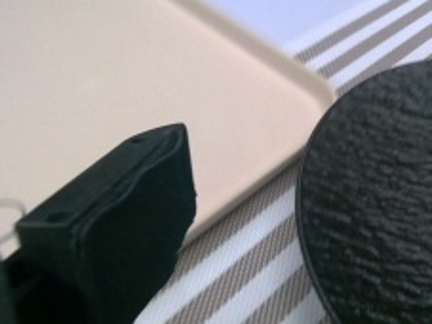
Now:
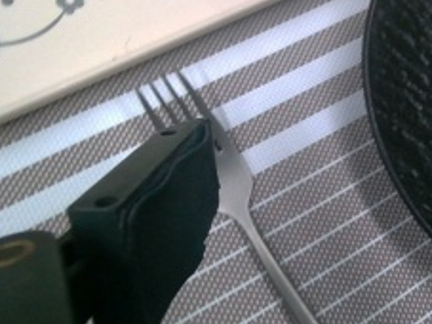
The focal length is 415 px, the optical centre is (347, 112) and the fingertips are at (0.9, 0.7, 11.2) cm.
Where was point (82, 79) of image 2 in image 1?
out of view
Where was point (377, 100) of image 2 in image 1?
[329, 286]
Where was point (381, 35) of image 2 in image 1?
[314, 222]
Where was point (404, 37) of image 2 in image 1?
[338, 217]
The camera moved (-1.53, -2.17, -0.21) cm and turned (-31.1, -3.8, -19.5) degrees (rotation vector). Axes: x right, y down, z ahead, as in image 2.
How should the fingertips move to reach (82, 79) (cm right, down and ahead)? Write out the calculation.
Same point in image 1: out of view, so can't triangulate
Depth: about 16.6 cm
Right of the camera = (x - centre x) * depth / focal length = (82 - 347) * 16.6 / 415 = -10.6 cm
Down from the camera = (y - centre y) * depth / focal length = (79 - 112) * 16.6 / 415 = -1.3 cm
Offset = (right, down, depth) - fingertips = (-10.6, -1.3, 16.6) - (0.9, 0.7, 11.2) = (-11.5, -2.0, 5.4) cm
Would closing now pinch that exact spot? no
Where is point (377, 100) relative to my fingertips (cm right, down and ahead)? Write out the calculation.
Same point in image 1: (329, 286)
Lens distortion: small
Without the rotation = (329, 286) rotated by (31.1, 3.8, 19.5) degrees = (341, 45)
Disparity in y = 45 - 100 = -55 px
Pixels from centre = 45 - 112 = -67 px
Depth = (focal length * move down - pixels from centre * move ahead) / disparity = (415 * (-2.17) - (-67) * (-0.21)) / (-55) = (-900.55 - 14.07) / (-55) = -914.62 / (-55) = 16.6 cm
Right of the camera = (x - centre x) * depth / focal length = (377 - 347) * 16.6 / 415 = 1.2 cm
Down from the camera = (y - centre y) * depth / focal length = (100 - 112) * 16.6 / 415 = -0.5 cm
Offset = (right, down, depth) - fingertips = (1.2, -0.5, 16.6) - (0.9, 0.7, 11.2) = (0.3, -1.2, 5.4) cm
Would closing now pinch that exact spot? no
